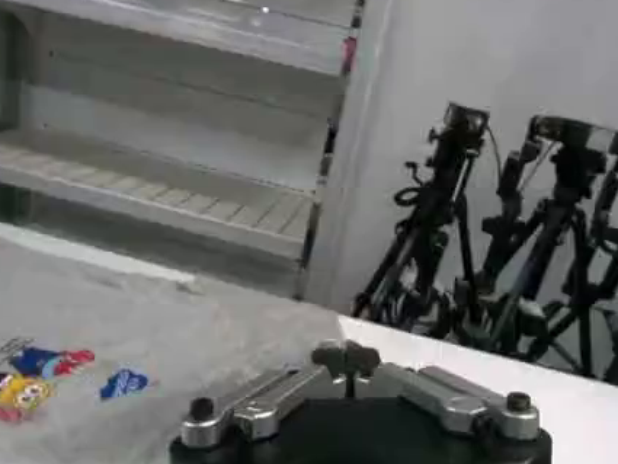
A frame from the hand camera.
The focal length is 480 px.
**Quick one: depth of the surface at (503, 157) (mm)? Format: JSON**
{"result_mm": 1400}

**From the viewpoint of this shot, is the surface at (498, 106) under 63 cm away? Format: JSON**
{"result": false}

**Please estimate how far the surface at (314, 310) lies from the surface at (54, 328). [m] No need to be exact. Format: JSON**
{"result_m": 0.28}

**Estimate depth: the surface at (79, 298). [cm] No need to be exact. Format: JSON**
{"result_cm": 52}

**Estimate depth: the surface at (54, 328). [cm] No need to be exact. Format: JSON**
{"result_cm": 46}

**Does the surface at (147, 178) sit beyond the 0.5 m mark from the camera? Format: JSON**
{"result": true}

